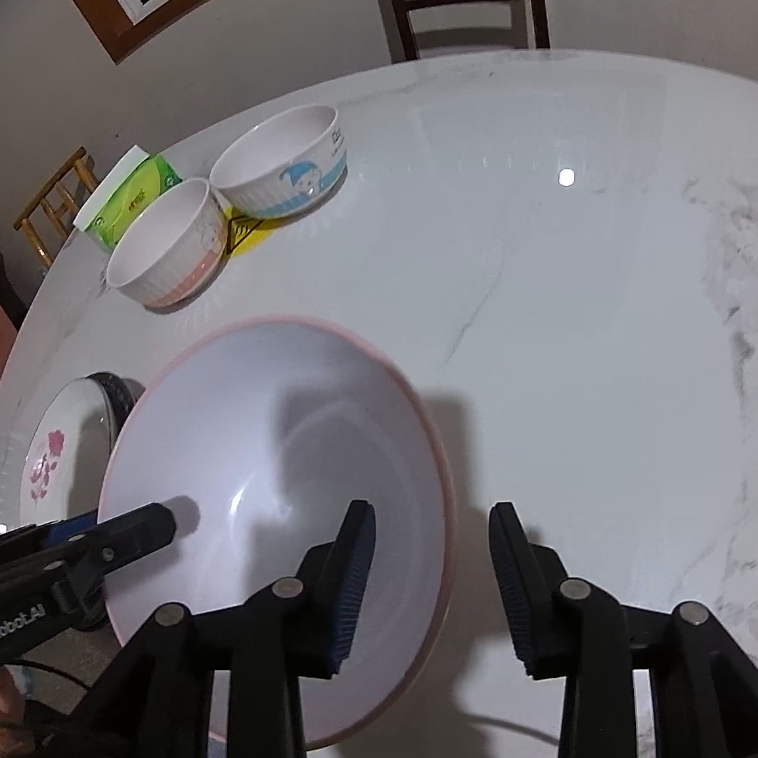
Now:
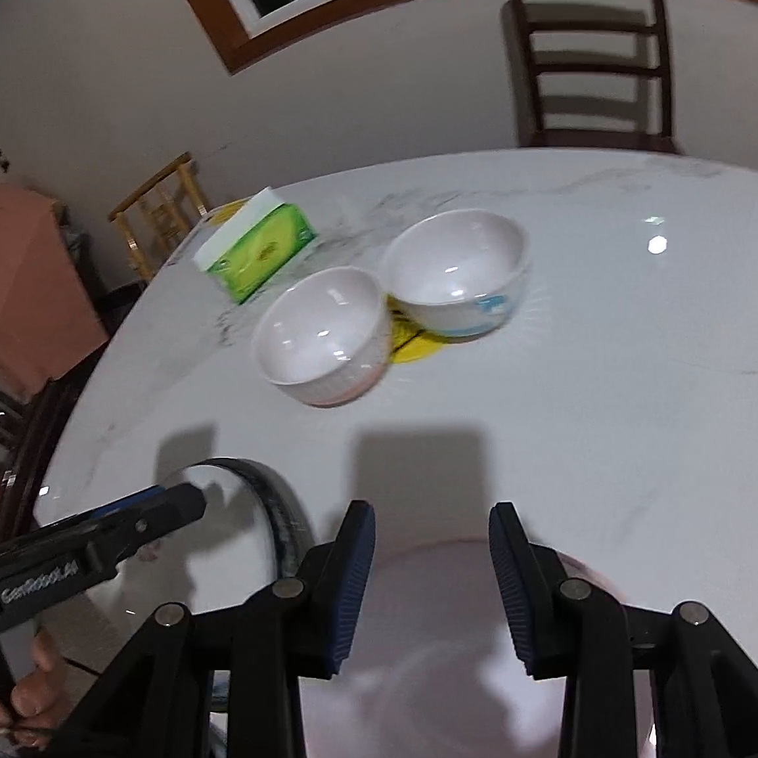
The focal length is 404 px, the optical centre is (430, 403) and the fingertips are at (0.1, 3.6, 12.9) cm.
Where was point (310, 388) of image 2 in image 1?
[145, 284]
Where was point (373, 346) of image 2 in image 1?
[199, 233]
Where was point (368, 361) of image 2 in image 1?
[197, 250]
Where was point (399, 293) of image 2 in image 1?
[221, 184]
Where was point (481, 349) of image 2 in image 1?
[305, 224]
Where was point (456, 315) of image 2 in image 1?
[268, 189]
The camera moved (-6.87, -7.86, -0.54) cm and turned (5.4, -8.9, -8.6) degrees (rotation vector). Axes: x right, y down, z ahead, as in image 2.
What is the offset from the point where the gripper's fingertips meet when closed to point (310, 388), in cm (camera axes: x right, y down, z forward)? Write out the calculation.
Match in image 1: (145, 284)
Lens distortion: too large to triangulate
Estimated depth ≈ 26.6 cm
Right of the camera ≈ -8.1 cm
Down from the camera ≈ -1.0 cm
From the fingertips = (right, down, depth) − fingertips = (-8.1, -1.0, 26.6) − (0.1, 3.6, 12.9) = (-8.2, -4.6, 13.7) cm
Between the fingers? no
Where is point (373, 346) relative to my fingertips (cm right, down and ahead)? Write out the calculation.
Match in image 1: (199, 233)
Lens distortion: too large to triangulate
Estimated depth ≈ 26.9 cm
Right of the camera = (x − centre x) × depth ÷ focal length = (373 − 430) × 26.9 ÷ 404 = -3.8 cm
Down from the camera = (y − centre y) × depth ÷ focal length = (346 − 403) × 26.9 ÷ 404 = -3.8 cm
From the fingertips = (right, down, depth) − fingertips = (-3.8, -3.8, 26.9) − (0.1, 3.6, 12.9) = (-3.9, -7.4, 14.0) cm
Between the fingers? no
